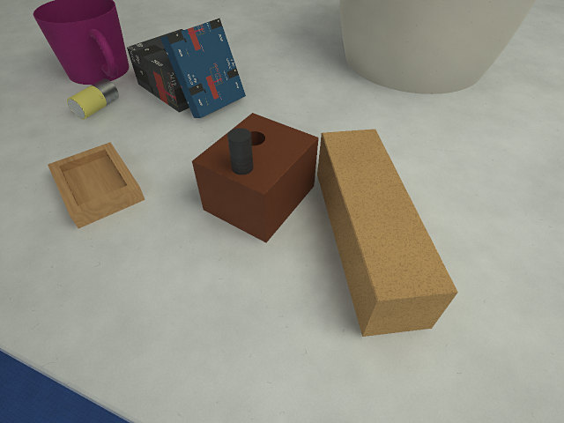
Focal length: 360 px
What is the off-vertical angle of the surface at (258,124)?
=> around 90°
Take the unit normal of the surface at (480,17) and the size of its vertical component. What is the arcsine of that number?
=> around 6°
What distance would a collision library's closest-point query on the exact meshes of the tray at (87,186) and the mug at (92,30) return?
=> around 12 cm
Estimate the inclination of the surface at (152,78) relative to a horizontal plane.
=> around 90°
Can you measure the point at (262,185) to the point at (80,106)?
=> around 26 cm
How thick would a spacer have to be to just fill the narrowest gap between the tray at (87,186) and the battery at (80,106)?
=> around 8 cm
